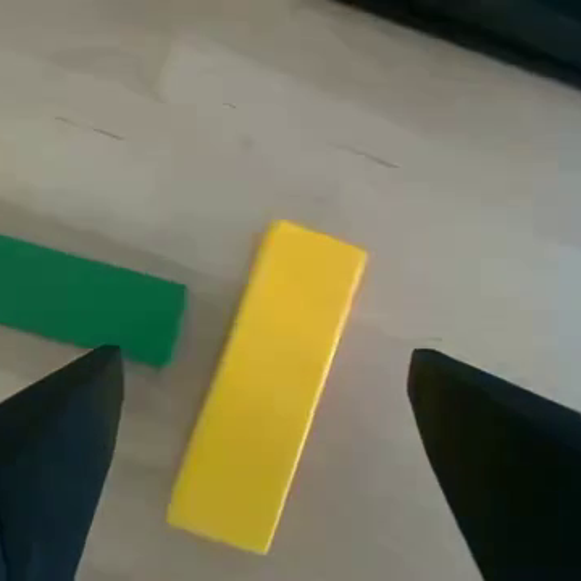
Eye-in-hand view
the adjacent green bar seen at (49, 291) camera depth: 0.14 m.
distance the adjacent green bar seen at (49, 291) to the yellow bar seen at (270, 383): 0.07 m.
the yellow bar seen at (270, 383) grasp width: 0.03 m.
